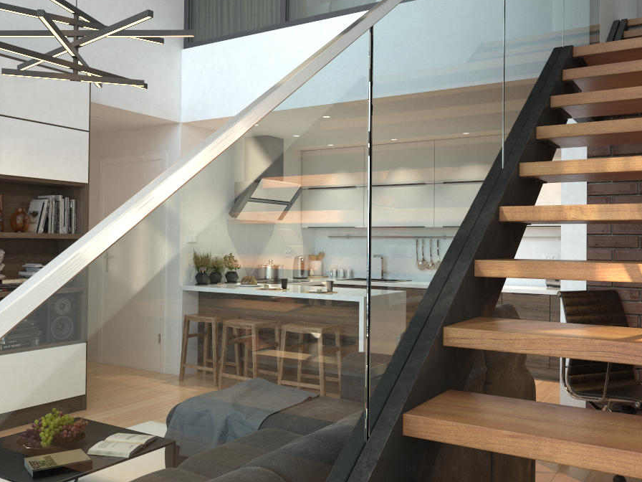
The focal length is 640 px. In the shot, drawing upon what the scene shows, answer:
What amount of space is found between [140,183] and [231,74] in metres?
1.48

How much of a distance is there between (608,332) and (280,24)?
4.50m

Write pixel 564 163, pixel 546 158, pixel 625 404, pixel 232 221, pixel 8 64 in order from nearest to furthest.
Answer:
pixel 232 221, pixel 564 163, pixel 546 158, pixel 625 404, pixel 8 64

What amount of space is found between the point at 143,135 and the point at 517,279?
4.13 meters

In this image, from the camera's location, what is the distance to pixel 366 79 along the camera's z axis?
141 cm

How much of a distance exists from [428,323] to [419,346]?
9 centimetres

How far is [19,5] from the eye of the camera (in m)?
4.62

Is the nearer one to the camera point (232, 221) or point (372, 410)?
point (232, 221)

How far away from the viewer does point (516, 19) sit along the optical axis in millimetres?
2461

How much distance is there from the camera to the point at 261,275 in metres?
1.09

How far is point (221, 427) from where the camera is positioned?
1.00 m

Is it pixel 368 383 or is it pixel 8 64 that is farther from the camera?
pixel 8 64

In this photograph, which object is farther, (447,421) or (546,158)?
(546,158)

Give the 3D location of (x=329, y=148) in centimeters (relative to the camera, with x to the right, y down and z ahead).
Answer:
(2, -19, 128)

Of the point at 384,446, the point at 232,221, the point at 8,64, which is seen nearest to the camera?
the point at 232,221

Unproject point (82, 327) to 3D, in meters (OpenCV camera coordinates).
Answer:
(-0.29, 0.11, 0.78)

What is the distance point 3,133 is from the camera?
416 centimetres

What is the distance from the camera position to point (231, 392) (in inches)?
40.2

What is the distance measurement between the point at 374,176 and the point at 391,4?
42 centimetres

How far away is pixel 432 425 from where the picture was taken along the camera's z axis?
1.44 metres

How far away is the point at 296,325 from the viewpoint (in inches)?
46.4

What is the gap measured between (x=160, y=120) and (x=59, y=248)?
65.1 inches

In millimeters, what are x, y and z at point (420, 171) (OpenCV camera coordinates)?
(263, -184, 1674)
